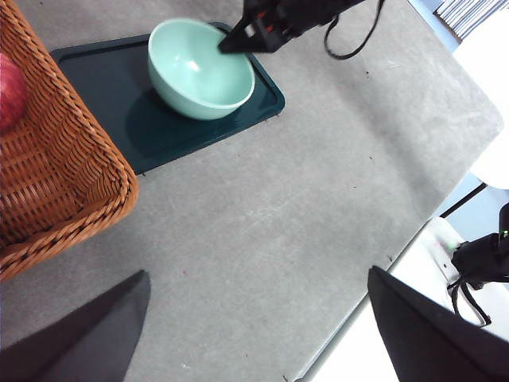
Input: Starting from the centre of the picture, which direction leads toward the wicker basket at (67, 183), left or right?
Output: left
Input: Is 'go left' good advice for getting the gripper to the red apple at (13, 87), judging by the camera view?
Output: yes
